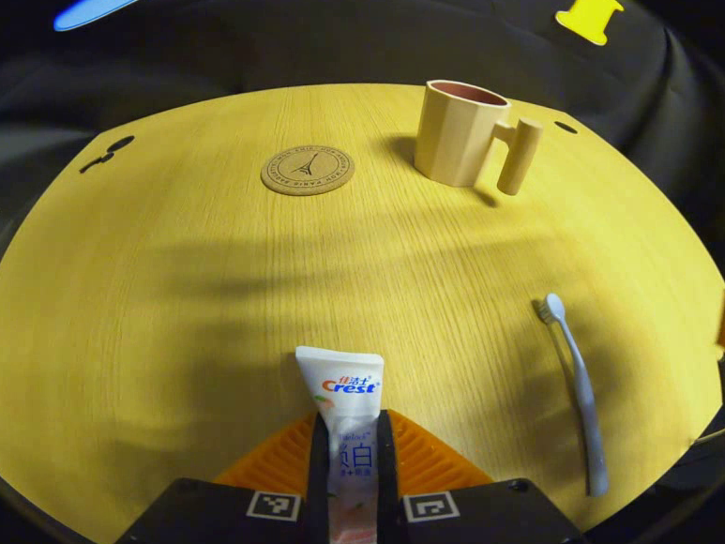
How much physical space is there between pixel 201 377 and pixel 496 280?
8.29 inches

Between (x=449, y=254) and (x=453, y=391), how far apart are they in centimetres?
11.2

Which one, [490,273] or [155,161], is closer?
[490,273]

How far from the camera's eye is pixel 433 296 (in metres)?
0.193

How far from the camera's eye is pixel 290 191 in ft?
0.819

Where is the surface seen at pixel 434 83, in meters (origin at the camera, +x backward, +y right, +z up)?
(-0.224, 0.068, 0.201)

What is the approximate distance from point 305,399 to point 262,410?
0.026 meters

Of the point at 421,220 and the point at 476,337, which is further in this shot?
the point at 421,220

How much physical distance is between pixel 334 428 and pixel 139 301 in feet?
0.568

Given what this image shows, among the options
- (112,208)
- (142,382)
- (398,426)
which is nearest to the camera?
(398,426)

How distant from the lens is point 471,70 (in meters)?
0.432

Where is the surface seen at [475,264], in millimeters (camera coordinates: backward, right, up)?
(-211, 83, 7)

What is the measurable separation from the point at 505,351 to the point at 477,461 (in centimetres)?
8.0

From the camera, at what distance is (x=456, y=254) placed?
0.216 metres

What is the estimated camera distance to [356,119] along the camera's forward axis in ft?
1.172

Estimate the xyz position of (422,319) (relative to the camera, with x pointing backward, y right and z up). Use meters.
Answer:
(-0.182, 0.038, -0.033)

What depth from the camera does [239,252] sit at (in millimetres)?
208

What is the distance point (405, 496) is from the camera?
6.4 centimetres

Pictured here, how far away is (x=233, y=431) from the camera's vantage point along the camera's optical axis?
132 mm

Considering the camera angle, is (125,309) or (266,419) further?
(125,309)

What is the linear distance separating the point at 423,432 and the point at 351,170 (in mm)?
255

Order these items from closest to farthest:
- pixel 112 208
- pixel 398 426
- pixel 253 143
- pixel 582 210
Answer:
pixel 398 426 → pixel 112 208 → pixel 582 210 → pixel 253 143

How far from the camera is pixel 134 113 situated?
38.1 centimetres
